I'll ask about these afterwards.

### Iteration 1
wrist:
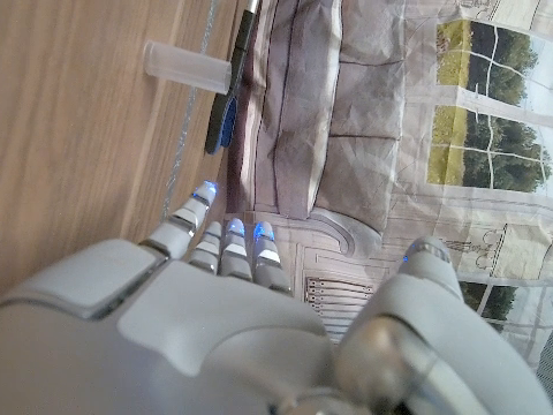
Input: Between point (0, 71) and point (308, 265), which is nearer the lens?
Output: point (0, 71)
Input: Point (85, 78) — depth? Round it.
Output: approx. 0.13 m

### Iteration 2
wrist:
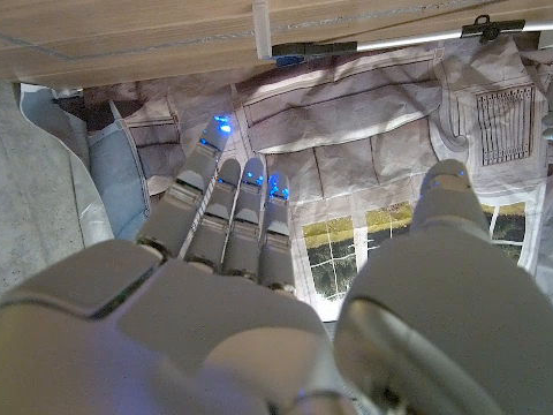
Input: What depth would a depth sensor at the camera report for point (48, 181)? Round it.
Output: approx. 0.66 m
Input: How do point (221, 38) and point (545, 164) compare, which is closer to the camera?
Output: point (221, 38)
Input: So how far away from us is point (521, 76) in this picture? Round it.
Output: approx. 0.73 m
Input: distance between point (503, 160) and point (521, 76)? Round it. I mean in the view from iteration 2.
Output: approx. 0.21 m
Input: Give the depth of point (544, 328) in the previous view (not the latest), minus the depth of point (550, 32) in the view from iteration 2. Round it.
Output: -0.11 m

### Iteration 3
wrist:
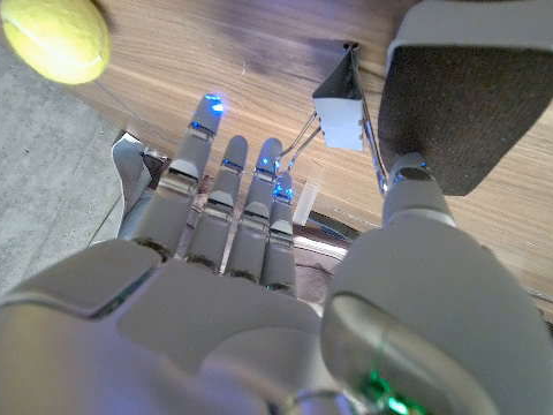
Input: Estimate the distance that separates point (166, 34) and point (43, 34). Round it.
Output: approx. 0.08 m
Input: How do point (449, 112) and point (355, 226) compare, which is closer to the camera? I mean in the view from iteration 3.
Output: point (449, 112)
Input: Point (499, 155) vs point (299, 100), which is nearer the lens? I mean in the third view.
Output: point (499, 155)
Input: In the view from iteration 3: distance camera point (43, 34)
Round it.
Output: approx. 0.17 m
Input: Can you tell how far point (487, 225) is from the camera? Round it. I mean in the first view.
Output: approx. 0.54 m
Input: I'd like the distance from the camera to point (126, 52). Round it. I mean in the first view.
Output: approx. 0.16 m
